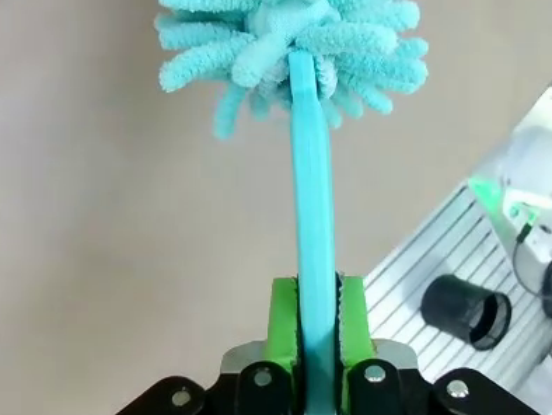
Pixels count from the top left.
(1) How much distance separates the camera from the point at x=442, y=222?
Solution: 68.2 centimetres
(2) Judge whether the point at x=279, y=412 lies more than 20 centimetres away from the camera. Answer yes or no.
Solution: no
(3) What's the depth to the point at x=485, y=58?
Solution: 49.1 centimetres
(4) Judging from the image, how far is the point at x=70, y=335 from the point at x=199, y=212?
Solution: 14.5 centimetres
